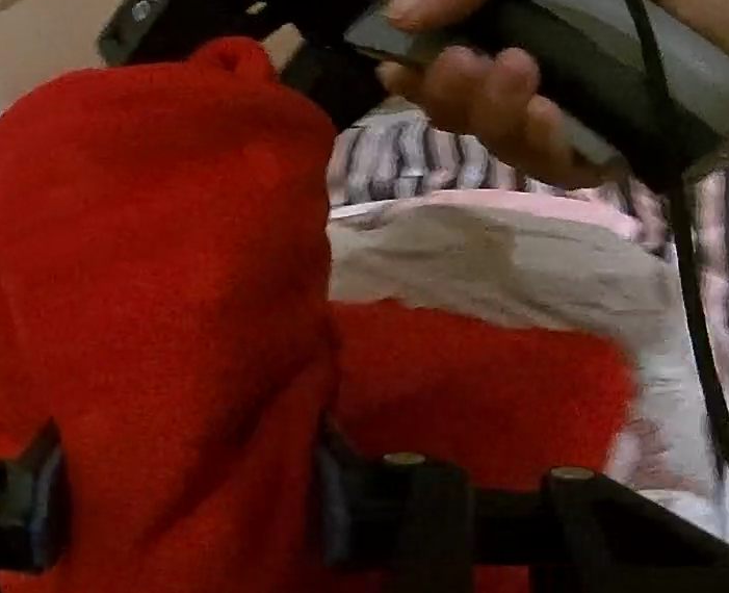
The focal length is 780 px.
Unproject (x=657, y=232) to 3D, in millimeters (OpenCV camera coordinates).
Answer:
(163, -32, 404)

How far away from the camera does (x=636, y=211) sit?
42.9cm

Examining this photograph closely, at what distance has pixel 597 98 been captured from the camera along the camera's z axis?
0.190m

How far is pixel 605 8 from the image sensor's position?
0.613ft

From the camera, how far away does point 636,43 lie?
18.4cm

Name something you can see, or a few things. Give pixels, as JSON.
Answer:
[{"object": "small red fleece garment", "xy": [152, 267]}]

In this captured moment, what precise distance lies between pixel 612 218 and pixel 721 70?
0.245m

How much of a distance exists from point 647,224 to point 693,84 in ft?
0.816

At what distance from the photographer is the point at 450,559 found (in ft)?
0.272

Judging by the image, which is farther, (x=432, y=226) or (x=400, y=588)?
(x=432, y=226)

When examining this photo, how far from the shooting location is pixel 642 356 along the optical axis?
281 mm

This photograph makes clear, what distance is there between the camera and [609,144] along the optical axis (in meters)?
0.195

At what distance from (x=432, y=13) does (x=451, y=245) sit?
8.05 inches

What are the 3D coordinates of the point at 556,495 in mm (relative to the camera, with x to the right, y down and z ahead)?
(27, 27, 100)

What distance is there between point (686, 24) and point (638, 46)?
2.1 centimetres

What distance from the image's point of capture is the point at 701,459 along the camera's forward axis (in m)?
0.261

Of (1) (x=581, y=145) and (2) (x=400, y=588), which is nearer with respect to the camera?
(2) (x=400, y=588)
